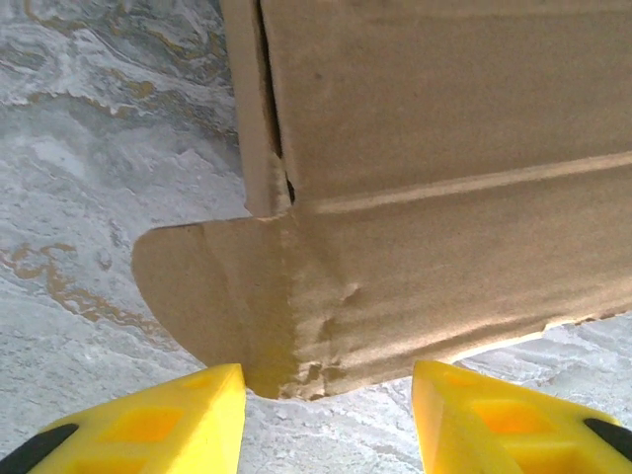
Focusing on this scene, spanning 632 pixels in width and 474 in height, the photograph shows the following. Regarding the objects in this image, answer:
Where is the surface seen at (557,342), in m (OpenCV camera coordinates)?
(0.126, 0.056, 0.204)

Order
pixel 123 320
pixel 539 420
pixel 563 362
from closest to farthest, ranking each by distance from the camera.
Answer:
pixel 539 420, pixel 123 320, pixel 563 362

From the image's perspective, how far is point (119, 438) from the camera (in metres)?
0.07

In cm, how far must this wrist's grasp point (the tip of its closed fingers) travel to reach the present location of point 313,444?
10.8

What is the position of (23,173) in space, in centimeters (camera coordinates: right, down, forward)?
(-10.0, -2.2, 12.8)

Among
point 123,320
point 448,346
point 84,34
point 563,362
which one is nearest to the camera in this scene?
point 84,34

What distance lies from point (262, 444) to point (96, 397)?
7.3 cm

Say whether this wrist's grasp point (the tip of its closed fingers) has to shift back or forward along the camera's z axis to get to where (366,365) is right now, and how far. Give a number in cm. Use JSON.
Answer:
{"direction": "forward", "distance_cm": 7.3}

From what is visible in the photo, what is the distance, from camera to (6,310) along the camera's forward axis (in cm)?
13.6

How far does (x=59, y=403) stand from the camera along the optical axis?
14.7 cm

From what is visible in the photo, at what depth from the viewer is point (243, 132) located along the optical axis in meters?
0.14

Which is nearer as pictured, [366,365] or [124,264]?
[124,264]

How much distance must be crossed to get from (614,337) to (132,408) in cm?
24.7

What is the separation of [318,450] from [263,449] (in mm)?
27

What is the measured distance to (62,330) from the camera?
14.2cm

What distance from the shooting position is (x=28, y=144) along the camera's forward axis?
12.7 centimetres

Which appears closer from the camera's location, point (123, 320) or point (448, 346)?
point (123, 320)

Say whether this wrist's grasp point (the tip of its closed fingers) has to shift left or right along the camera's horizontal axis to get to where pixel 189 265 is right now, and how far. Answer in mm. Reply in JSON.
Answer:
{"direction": "left", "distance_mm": 50}

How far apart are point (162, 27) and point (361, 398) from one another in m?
0.17

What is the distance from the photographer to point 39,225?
13.3 centimetres

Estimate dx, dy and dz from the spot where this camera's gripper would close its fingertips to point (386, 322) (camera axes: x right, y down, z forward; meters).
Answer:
(0.025, 0.000, 0.065)

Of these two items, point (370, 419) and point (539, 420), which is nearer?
point (539, 420)

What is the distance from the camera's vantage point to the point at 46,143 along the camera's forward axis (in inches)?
5.04

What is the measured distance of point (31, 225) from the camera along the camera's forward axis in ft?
0.43

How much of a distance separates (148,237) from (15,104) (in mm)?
59

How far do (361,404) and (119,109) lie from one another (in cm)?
15.9

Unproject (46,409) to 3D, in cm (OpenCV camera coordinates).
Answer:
(-10.5, 6.6, 14.6)
